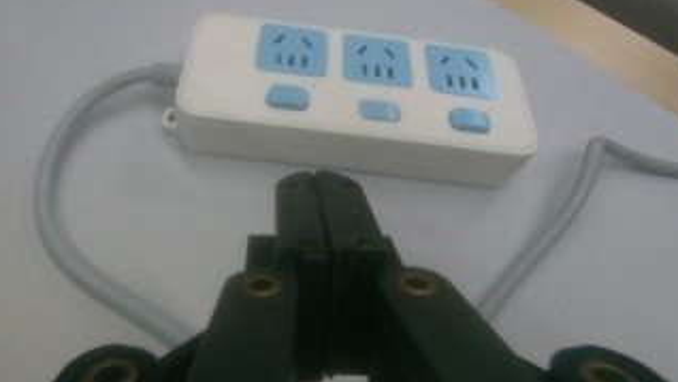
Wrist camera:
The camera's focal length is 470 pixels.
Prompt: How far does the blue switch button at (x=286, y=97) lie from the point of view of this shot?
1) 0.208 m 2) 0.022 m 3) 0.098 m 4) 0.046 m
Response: 1

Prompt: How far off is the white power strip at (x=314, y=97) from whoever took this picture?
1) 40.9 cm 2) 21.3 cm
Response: 2

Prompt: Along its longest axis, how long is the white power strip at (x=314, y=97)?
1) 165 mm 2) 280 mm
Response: 1

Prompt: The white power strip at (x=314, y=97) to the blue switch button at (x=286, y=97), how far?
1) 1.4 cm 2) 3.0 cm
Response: 1

